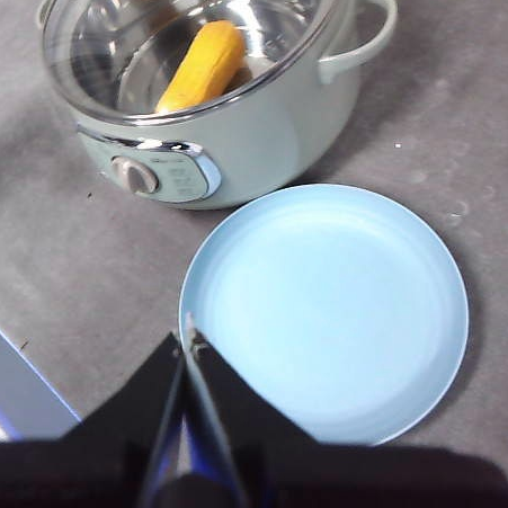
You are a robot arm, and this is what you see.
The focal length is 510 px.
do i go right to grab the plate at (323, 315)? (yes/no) yes
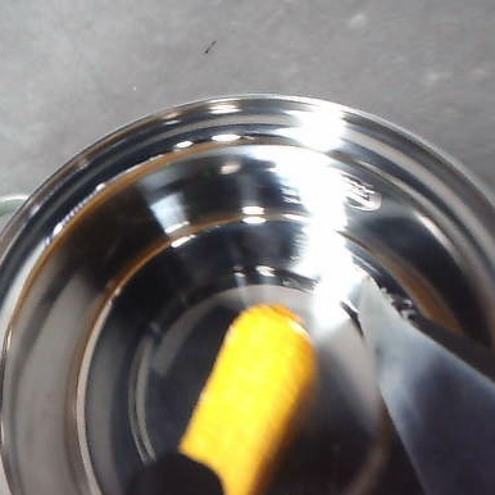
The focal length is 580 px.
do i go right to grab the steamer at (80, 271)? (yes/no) no
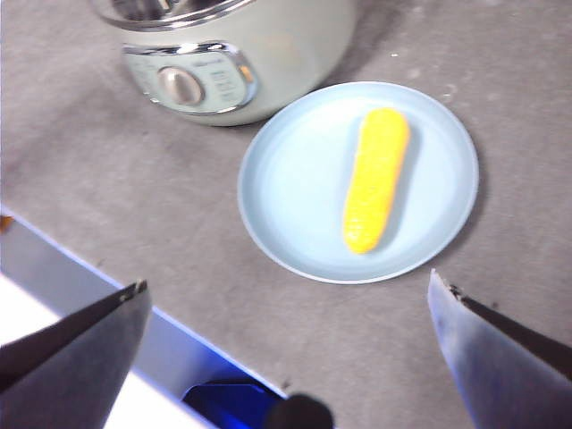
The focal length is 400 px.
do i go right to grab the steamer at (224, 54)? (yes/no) no
